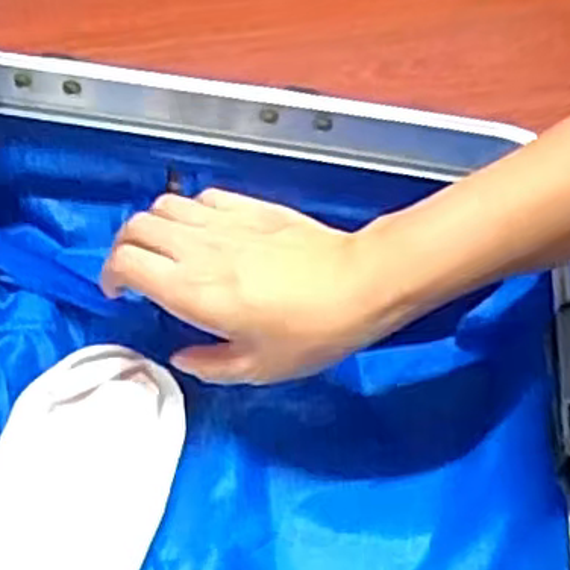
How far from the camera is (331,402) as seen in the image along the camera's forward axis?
21.45 inches

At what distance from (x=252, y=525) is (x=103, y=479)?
0.281ft

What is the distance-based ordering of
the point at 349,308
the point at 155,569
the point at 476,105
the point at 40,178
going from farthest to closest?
1. the point at 476,105
2. the point at 40,178
3. the point at 155,569
4. the point at 349,308

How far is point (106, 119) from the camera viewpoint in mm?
527

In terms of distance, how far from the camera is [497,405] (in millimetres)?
519

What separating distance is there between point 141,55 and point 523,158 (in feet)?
1.534

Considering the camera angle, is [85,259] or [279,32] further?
[279,32]

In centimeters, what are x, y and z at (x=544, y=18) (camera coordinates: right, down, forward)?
(23.1, -24.1, 89.0)

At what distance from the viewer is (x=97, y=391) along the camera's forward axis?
0.535 meters

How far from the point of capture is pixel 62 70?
0.508 metres

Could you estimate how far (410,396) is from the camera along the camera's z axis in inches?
21.43

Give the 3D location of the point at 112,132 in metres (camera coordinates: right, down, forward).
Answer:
(-0.098, -0.087, 0.534)

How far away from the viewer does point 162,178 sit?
21.65 inches

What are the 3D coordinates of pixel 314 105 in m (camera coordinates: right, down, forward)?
(0.015, -0.095, 0.503)

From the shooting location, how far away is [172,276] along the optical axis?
0.452 meters

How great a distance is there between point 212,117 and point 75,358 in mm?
157

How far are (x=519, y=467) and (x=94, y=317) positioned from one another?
0.245m

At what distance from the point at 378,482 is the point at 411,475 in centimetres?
1.8

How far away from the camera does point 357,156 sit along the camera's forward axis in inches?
20.48

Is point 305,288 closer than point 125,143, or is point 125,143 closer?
point 305,288

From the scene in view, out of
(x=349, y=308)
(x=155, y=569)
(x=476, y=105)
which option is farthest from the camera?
(x=476, y=105)

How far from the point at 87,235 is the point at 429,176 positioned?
20.6 centimetres
